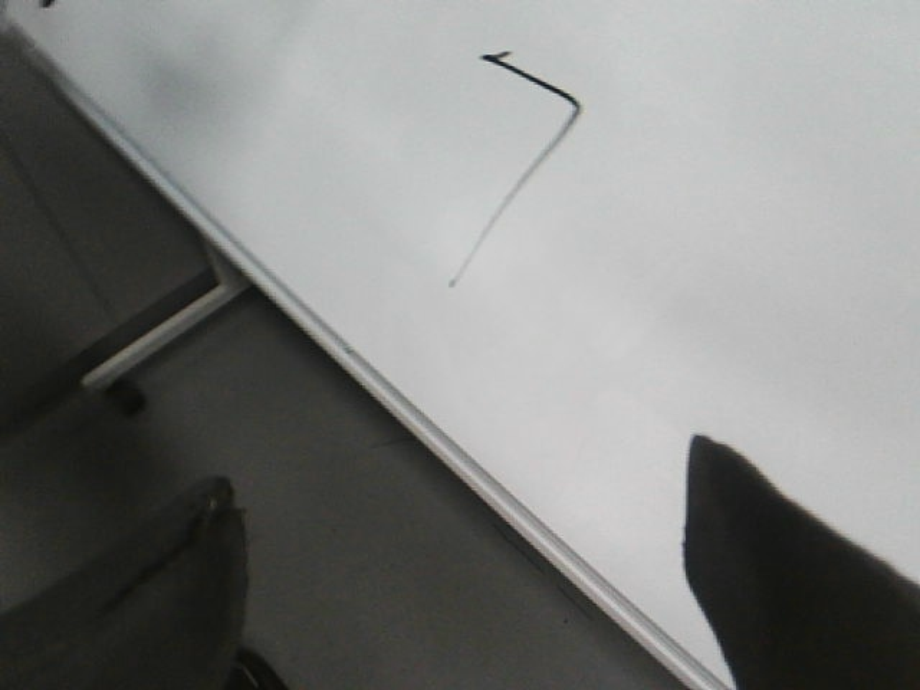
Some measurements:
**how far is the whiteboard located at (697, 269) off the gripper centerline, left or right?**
Right: 11.5 cm.

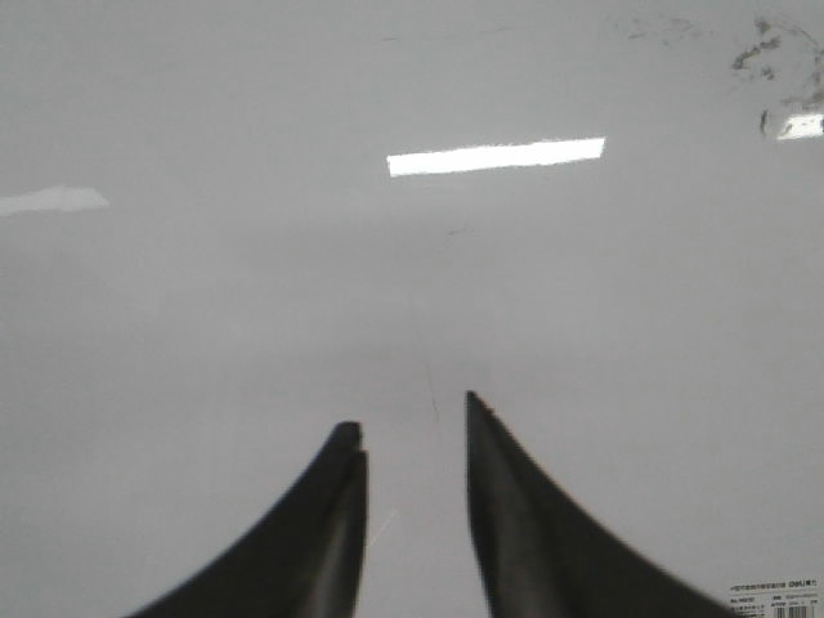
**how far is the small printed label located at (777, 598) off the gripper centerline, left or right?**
Right: 20.5 cm.

